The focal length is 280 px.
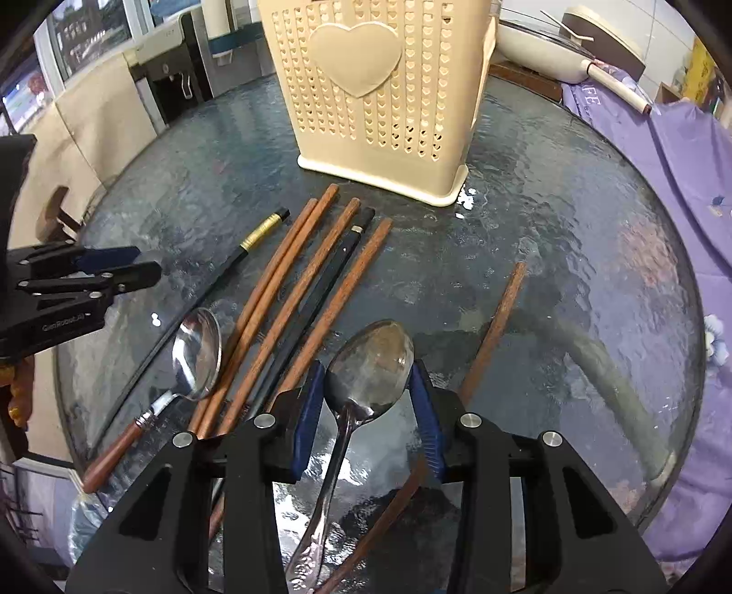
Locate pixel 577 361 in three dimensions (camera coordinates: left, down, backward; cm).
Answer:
(-12.3, 3.9, -12.6)

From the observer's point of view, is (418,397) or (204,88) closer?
(418,397)

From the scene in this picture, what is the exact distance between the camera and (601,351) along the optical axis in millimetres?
127

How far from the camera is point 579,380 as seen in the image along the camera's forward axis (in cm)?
12.0

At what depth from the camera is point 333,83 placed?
0.136 metres

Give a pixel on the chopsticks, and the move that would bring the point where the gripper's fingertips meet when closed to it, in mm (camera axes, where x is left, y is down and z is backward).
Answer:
(293, 292), offset (40, -38, -19)

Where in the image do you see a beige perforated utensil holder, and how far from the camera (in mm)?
(384, 101), 134 mm

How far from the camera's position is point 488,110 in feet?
0.915

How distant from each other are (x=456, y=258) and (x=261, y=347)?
4.78 inches

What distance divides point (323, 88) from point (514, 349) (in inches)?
7.56

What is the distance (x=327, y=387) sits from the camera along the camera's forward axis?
0.115 meters

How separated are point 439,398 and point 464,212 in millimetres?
140

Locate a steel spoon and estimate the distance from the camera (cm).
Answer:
(370, 365), 11.1 cm

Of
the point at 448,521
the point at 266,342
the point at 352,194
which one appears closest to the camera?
the point at 448,521

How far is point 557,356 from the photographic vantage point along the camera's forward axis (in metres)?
0.129

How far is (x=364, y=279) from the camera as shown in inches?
6.25

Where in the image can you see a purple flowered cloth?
(676,191)

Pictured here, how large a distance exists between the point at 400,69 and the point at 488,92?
33.3 cm

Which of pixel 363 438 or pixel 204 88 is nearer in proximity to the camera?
pixel 363 438

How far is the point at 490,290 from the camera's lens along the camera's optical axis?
152 mm

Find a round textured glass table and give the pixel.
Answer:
[572, 229]

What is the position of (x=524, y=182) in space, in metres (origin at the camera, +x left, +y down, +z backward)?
(-0.137, -0.098, -0.202)
